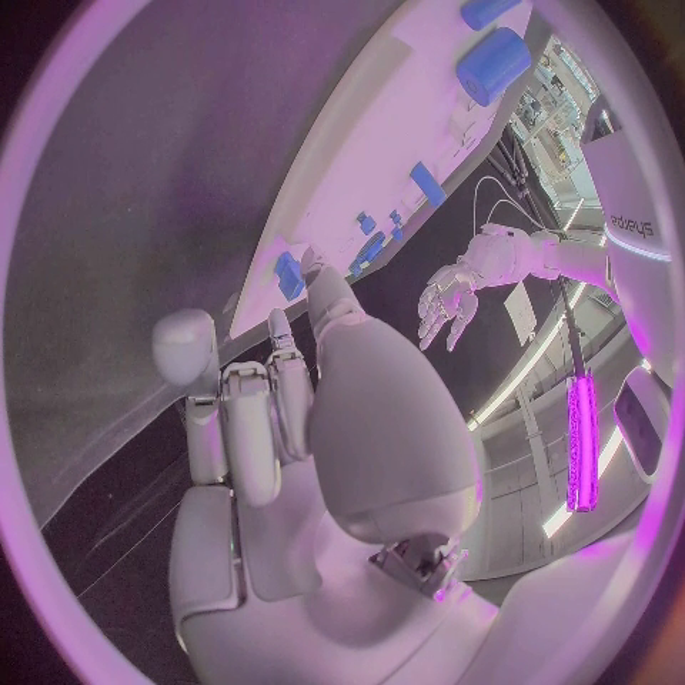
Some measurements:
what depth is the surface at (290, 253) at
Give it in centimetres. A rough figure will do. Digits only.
14
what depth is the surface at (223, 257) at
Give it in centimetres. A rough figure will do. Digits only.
10
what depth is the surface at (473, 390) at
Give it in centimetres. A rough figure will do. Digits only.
104
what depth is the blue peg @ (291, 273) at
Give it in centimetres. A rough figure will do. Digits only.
13
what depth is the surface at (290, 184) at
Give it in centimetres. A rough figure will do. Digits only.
9
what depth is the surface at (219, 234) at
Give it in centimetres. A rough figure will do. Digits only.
8
